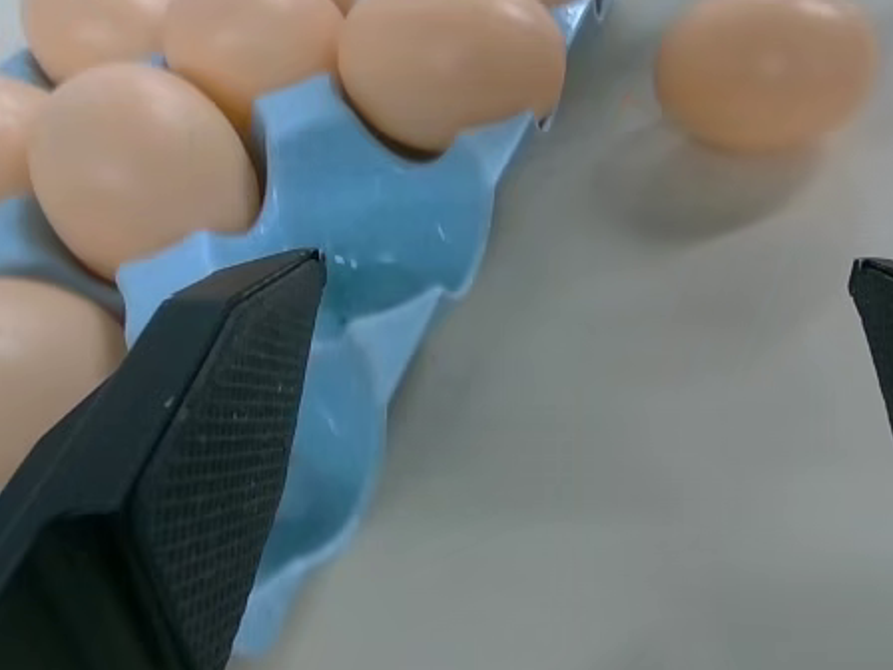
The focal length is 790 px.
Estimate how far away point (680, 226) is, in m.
0.18
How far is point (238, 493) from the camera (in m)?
0.07
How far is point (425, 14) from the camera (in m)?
0.16
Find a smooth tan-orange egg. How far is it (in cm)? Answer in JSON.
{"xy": [138, 162], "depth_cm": 14.6}
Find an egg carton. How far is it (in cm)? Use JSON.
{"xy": [399, 226], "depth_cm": 16.4}
